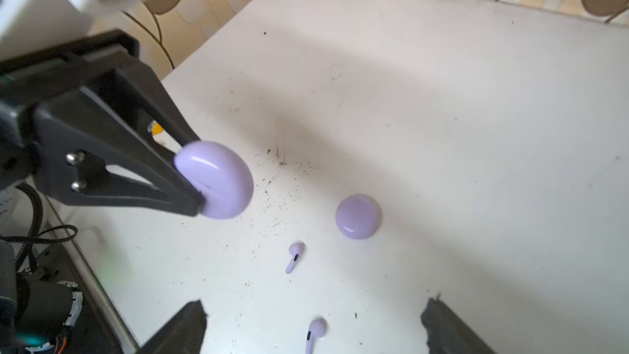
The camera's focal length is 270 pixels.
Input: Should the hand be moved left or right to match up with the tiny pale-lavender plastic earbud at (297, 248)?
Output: left
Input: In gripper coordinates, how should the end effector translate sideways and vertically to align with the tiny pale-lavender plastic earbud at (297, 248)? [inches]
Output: left 0.6 in and down 5.4 in
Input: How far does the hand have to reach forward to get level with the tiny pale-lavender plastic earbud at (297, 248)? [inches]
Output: 7.1 in
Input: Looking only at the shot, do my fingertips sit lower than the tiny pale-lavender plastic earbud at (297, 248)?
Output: yes
